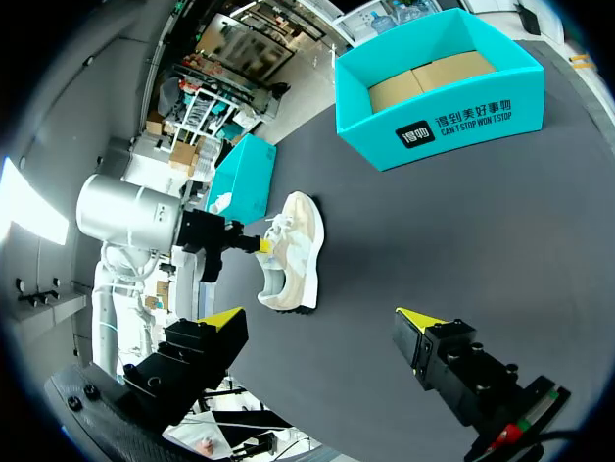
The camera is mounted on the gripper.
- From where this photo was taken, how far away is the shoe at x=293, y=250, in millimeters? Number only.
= 429
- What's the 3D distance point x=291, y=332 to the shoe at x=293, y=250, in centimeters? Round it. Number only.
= 22
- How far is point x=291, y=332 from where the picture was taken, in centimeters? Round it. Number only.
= 48
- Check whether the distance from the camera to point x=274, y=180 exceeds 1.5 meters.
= no
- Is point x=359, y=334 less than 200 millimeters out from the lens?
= no
